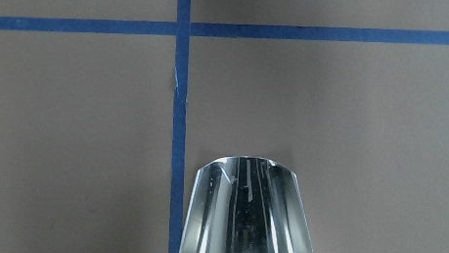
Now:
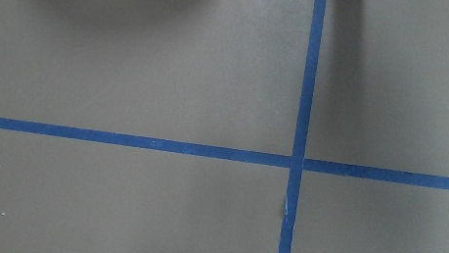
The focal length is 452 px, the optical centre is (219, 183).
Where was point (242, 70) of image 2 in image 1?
out of view
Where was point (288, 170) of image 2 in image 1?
[174, 38]
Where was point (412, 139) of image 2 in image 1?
out of view
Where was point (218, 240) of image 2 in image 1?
[107, 124]
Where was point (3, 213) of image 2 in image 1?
out of view
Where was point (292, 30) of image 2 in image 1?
out of view
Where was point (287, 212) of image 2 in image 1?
[177, 84]
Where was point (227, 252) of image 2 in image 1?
[118, 135]
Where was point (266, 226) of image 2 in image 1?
[157, 102]
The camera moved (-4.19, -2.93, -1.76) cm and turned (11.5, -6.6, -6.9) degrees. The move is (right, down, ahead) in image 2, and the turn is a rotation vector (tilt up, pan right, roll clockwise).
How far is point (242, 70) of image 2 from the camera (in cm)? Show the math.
Same point in image 1: out of view, so can't triangulate
Estimated depth ≈ 39.8 cm
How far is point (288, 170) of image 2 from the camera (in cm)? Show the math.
Same point in image 1: (174, 38)
Lens distortion: small
With the camera's turn undone = (174, 38) rotated by (-11.5, 6.6, 6.9) degrees = (239, 132)
Parallax in x = 239 - 288 = -49 px
Pixels from centre = 239 - 219 = 20 px
Depth = (focal length · move right - pixels from centre · move ahead) / parallax = (452 · (-4.19) - 20 · (-1.76)) / (-49) = (-1893.88 - (-35.2)) / (-49) = -1858.68 / (-49) = 37.9 cm
